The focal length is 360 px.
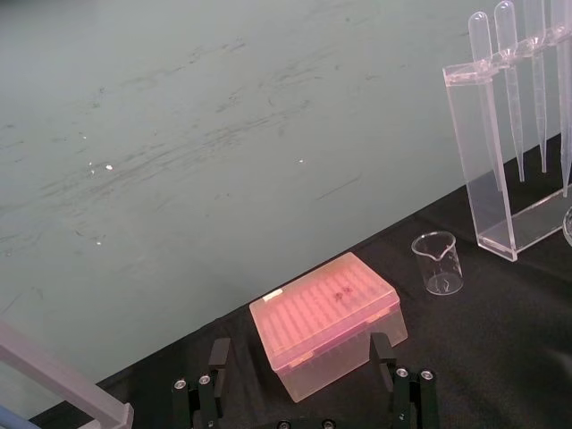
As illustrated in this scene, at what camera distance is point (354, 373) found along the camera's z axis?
30.2cm

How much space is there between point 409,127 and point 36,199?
2.260ft

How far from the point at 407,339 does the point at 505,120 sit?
0.62 m

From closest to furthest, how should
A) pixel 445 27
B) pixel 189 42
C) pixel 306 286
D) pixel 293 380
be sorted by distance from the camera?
pixel 293 380
pixel 306 286
pixel 189 42
pixel 445 27

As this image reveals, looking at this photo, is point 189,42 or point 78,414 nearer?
point 78,414

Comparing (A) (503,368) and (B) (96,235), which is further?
(B) (96,235)

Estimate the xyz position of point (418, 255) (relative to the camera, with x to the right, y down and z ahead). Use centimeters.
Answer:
(12.1, 3.8, 32.9)

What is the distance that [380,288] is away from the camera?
0.977 ft

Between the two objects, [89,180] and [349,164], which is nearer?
[89,180]

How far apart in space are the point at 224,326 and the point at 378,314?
0.768 ft

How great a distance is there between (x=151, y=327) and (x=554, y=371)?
649mm

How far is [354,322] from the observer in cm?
28.8

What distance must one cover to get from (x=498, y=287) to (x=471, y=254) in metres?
0.06

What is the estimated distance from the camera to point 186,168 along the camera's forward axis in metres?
0.61

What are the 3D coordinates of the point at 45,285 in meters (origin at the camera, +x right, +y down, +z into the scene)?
(-0.423, 0.123, 0.609)

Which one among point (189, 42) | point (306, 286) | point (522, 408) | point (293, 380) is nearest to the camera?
point (522, 408)

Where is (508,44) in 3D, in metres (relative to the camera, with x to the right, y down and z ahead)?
(0.180, -0.140, 0.288)

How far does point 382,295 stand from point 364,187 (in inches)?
18.26

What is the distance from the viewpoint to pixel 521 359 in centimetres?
24.9

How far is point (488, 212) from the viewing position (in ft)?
1.11

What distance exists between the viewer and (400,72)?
2.235 ft

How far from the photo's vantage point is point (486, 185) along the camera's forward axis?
326 millimetres

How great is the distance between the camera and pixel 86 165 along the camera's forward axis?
1.862 feet
